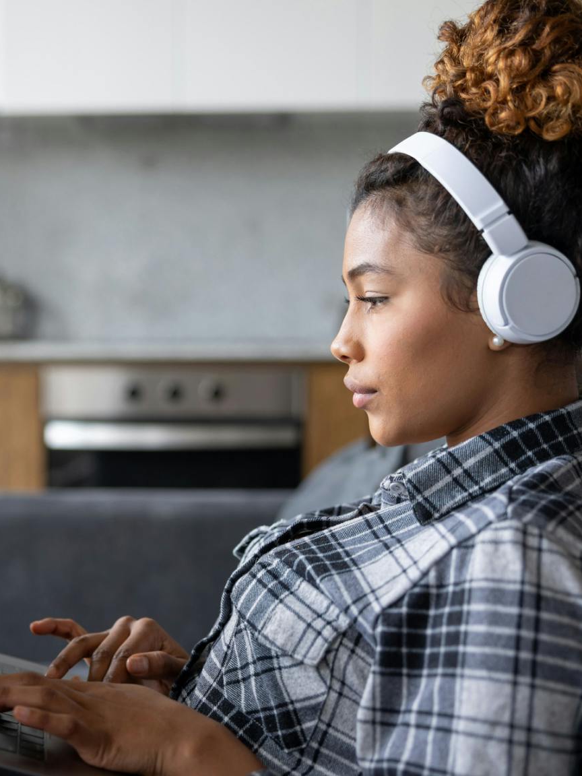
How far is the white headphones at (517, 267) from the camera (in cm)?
80.6
